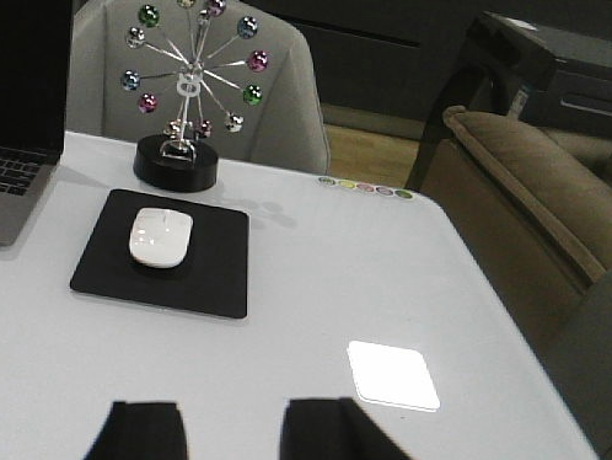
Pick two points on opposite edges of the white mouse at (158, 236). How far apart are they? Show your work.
True span ≈ 5.6 cm
Endpoints: (132, 231), (187, 243)
Span in pixels = √((187 - 132)² + (243 - 231)²) = 56 px
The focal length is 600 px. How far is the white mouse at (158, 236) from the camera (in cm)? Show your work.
Distance = focal length × true span / span in pixels = 600 × 5.6 / 56 = 60.0 cm
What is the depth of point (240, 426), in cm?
45.0
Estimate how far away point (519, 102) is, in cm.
169.5
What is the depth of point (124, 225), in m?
0.646
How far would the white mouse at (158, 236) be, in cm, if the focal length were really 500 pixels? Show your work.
Distance = focal length × true span / span in pixels = 500 × 5.6 / 56 = 50.0 cm
